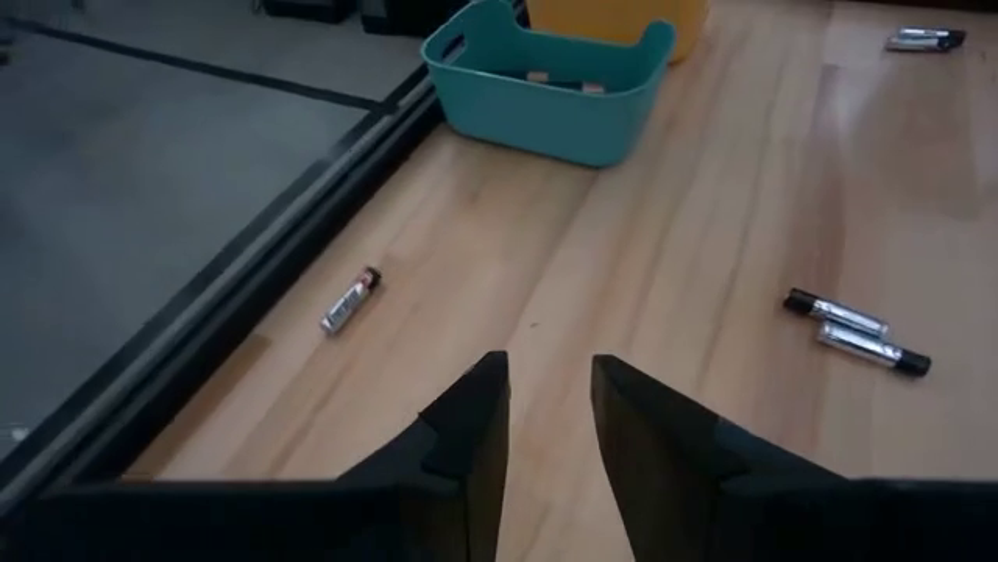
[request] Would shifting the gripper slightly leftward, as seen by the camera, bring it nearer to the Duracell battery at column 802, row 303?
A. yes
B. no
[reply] B.
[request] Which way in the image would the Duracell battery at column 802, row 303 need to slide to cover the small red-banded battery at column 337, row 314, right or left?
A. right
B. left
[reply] B.
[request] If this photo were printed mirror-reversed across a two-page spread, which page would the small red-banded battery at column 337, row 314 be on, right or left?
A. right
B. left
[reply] A.
